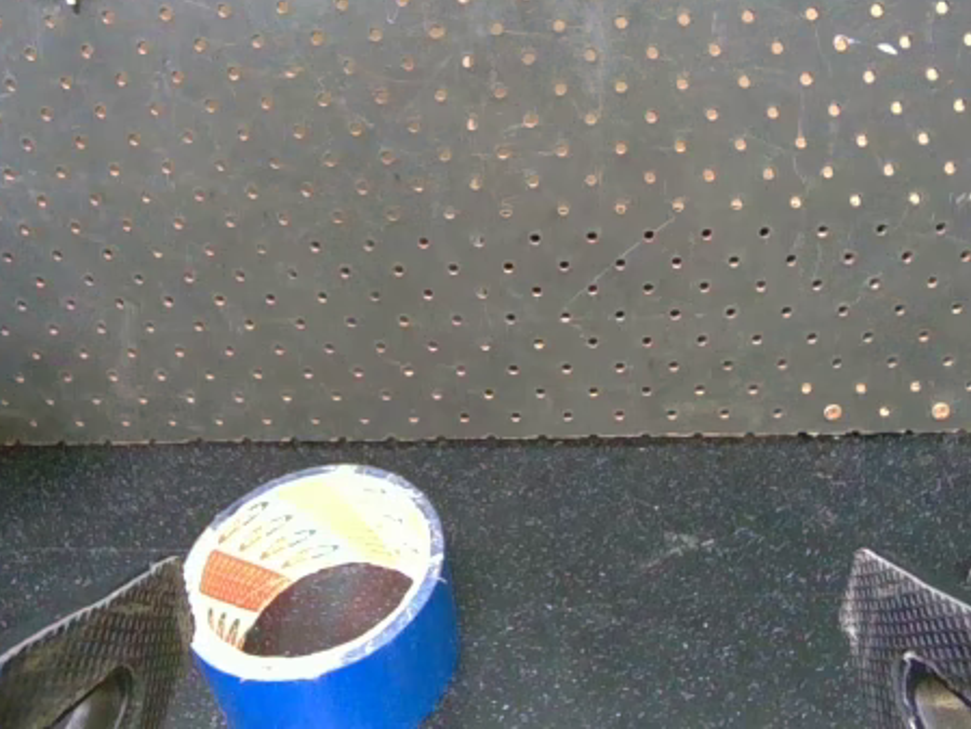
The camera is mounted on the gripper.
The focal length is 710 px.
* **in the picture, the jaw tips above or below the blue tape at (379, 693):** above
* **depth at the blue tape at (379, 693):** 21.6 cm
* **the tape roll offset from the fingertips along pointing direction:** 14.1 cm
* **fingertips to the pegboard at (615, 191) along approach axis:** 23.6 cm
